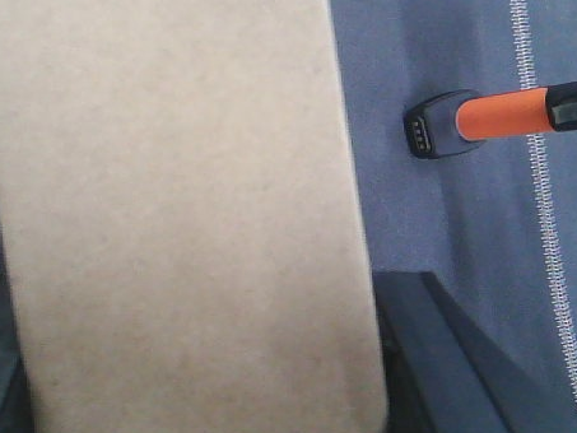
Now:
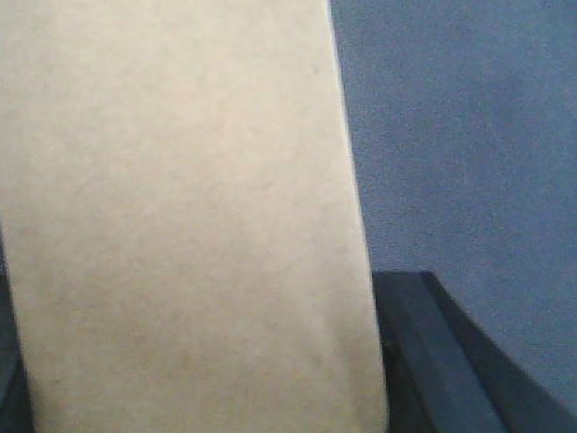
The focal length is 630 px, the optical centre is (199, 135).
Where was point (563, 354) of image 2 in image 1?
hidden
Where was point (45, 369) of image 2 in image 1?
moved
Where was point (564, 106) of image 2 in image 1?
[456, 172]
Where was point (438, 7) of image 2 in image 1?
[357, 73]
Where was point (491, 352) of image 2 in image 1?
on the gripper
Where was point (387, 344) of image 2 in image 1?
on the gripper
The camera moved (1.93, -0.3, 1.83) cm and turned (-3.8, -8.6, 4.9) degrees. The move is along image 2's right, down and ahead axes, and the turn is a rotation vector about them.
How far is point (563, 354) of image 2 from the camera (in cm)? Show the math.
Match in image 1: hidden, so can't triangulate
Depth ≈ 43.3 cm
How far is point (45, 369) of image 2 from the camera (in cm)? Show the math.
Match in image 1: it moved, so can't triangulate
Depth ≈ 8.2 cm
